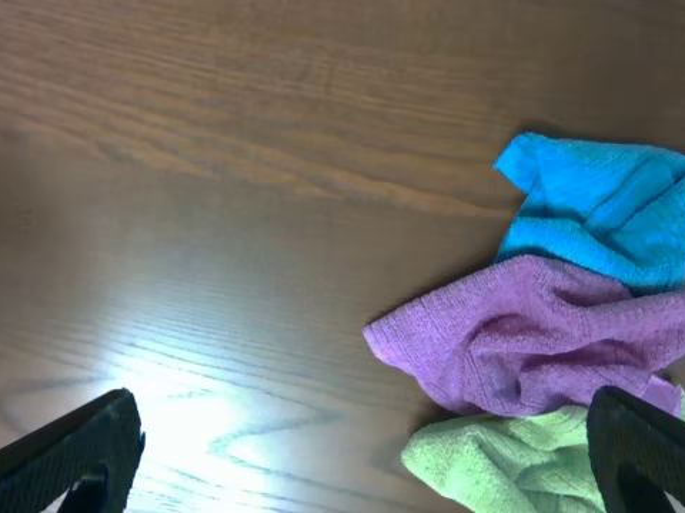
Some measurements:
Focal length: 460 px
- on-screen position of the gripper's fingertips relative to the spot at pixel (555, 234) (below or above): below
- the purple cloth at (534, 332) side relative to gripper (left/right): right
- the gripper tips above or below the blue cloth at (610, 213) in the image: below
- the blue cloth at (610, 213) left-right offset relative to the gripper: 8 inches to the right
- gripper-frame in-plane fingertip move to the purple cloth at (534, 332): 5 inches to the right, 5 inches down
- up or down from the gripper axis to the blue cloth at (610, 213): down
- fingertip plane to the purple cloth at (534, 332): 9 inches
